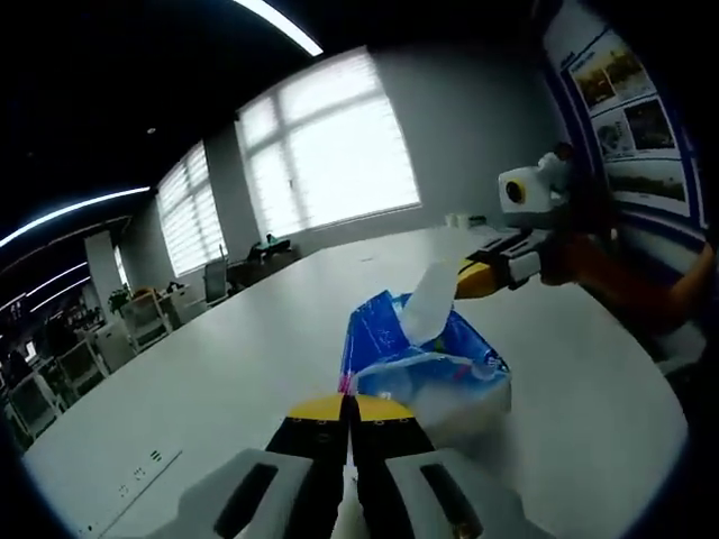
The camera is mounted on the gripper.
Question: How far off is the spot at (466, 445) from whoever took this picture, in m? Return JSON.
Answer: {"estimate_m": 0.148}

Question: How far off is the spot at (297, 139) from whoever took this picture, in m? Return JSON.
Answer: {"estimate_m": 2.014}

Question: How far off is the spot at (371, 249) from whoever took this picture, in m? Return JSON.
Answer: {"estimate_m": 1.189}

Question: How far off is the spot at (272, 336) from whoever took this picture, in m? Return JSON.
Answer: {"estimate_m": 0.463}

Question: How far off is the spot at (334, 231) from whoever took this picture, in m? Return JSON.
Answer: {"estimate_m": 2.177}

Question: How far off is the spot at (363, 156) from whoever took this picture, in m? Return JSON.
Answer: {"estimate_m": 1.892}

